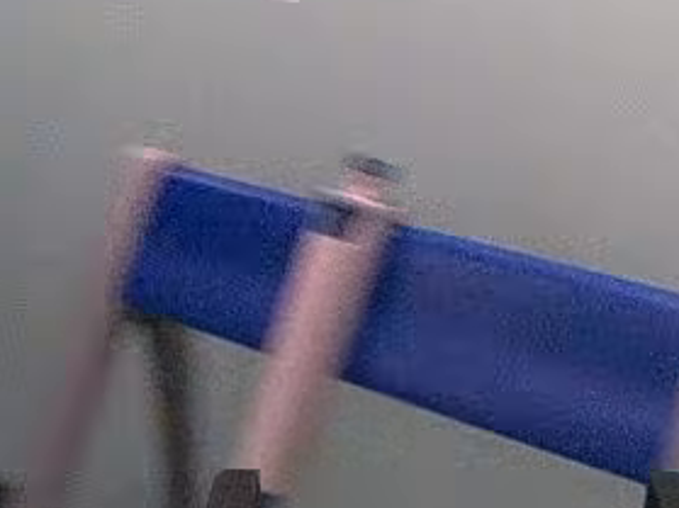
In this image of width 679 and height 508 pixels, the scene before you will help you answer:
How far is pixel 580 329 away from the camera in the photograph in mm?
351

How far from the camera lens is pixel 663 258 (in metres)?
0.447

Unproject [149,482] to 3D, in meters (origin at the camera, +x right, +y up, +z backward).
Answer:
(-0.120, -0.146, -0.633)

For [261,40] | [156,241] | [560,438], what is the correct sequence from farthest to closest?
1. [261,40]
2. [156,241]
3. [560,438]

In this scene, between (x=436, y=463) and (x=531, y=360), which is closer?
(x=531, y=360)

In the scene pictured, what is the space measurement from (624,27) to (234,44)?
0.229 m

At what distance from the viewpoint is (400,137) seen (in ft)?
1.680

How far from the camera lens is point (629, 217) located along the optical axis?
1.488 ft

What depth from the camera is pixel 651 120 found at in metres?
0.442

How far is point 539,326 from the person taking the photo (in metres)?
0.360

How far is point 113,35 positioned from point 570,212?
0.313 metres

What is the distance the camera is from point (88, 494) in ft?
2.163

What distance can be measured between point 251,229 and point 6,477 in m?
0.374

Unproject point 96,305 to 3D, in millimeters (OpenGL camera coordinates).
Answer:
(-111, -23, -451)

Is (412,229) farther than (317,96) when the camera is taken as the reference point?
No

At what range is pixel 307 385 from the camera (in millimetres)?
375

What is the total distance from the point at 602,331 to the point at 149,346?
0.248m

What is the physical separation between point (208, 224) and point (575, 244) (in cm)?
17.9

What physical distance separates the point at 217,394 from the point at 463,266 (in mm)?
260

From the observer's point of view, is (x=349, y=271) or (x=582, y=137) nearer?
(x=349, y=271)

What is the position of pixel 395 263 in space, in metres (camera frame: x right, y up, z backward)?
(0.023, -0.004, -0.392)

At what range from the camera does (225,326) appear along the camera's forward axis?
1.399 ft

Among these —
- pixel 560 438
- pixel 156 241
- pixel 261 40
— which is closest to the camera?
pixel 560 438
